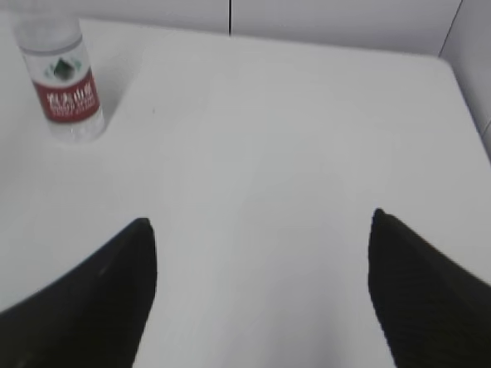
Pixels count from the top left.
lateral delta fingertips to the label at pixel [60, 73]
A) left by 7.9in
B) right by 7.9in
A
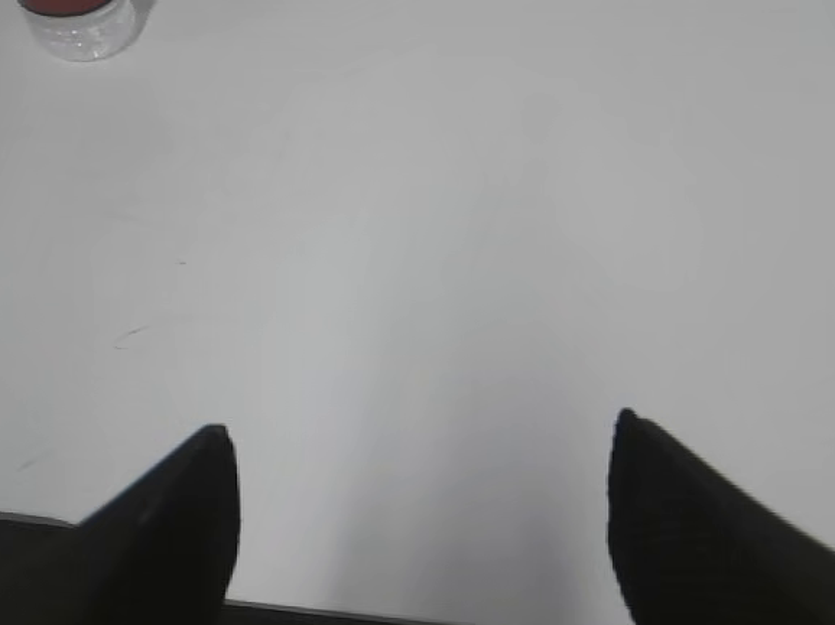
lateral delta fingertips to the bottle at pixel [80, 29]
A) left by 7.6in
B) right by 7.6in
A
